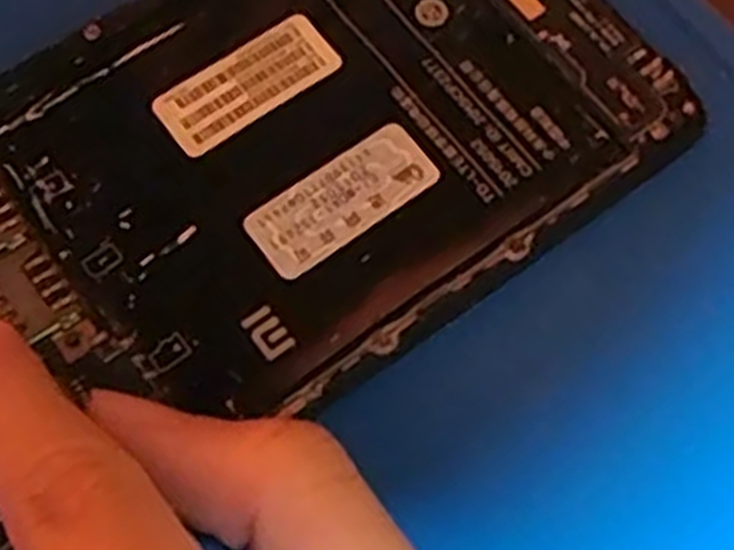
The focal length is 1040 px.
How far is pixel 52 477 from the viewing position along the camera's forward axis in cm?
11.3

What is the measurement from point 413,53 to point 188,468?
0.08 meters

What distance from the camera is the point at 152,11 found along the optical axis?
17.1 cm

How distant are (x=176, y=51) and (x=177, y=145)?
0.02 metres

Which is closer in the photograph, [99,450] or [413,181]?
[99,450]

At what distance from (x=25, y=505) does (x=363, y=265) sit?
0.06 meters

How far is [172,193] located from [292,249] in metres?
0.02

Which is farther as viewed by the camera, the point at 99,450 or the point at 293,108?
the point at 293,108

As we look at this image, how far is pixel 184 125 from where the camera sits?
0.536ft

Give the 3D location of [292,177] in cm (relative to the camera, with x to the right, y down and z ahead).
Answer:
(-1.2, -1.5, 16.2)

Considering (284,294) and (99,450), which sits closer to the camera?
(99,450)

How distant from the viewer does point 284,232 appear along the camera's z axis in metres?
0.16

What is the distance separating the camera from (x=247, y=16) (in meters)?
0.17

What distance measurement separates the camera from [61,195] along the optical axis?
0.16 metres

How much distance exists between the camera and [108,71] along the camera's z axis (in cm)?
16.6

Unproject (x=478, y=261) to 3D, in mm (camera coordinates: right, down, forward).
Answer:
(17, -2, 158)

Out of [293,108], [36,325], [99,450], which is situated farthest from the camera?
[293,108]

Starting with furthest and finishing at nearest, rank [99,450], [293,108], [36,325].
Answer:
[293,108]
[36,325]
[99,450]

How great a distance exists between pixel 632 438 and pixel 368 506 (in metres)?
0.06

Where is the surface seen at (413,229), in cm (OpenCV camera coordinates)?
(0.7, -0.7, 16.0)

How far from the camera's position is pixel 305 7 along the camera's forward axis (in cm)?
17.3

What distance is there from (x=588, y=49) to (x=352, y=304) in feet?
0.19

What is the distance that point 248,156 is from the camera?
0.535 feet
